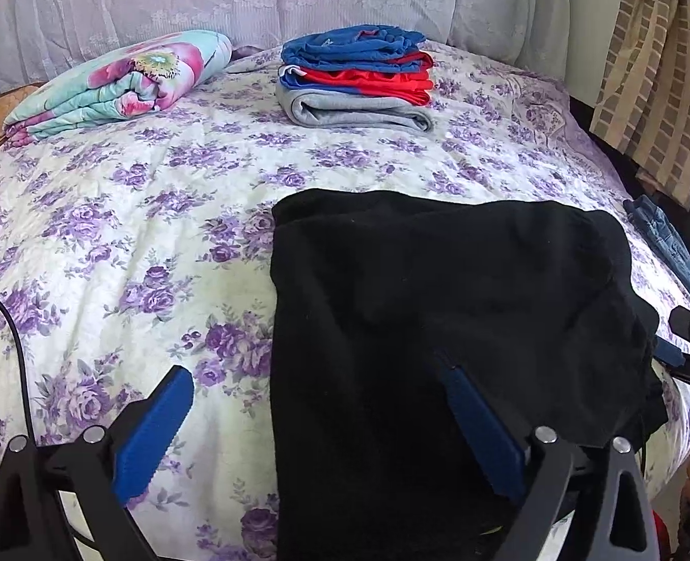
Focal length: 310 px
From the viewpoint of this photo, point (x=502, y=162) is 41.2 cm away.
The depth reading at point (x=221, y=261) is 18.9 cm.
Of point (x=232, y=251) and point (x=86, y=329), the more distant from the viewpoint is point (x=232, y=251).
